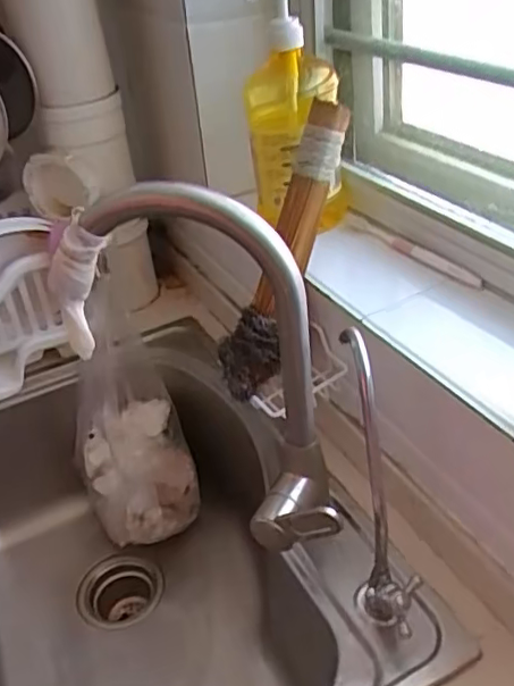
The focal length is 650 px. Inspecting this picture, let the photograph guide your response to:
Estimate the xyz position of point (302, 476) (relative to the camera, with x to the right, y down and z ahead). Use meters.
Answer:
(0.040, 0.118, 0.576)

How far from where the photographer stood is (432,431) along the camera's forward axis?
57.9 centimetres

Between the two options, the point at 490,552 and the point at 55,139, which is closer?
the point at 490,552

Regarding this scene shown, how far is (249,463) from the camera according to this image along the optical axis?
2.903 feet

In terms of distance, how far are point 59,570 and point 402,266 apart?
58.8 centimetres

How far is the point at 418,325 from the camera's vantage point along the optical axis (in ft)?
2.182

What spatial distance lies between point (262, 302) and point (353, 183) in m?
0.199

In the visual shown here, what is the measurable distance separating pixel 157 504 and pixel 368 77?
22.73 inches

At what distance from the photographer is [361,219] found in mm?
738

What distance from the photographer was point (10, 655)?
0.805 meters

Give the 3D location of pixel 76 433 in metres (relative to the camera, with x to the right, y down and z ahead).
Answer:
(-0.256, 0.128, 0.924)

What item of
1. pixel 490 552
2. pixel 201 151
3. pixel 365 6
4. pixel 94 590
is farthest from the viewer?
pixel 201 151

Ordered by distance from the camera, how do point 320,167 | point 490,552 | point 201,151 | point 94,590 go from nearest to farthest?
point 490,552 < point 320,167 < point 94,590 < point 201,151

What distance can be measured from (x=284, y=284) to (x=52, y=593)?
0.591 meters

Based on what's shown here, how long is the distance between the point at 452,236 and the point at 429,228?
25mm

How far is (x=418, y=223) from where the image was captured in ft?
2.141

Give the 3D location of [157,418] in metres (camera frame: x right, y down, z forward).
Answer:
(-0.136, 0.102, 0.885)

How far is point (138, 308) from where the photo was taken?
99.3cm

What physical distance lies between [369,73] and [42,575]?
0.753 metres

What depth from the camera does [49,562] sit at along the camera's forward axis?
34.29 inches

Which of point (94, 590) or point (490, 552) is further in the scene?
point (94, 590)

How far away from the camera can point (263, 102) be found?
72.1cm

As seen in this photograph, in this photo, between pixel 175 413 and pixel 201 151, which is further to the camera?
pixel 201 151
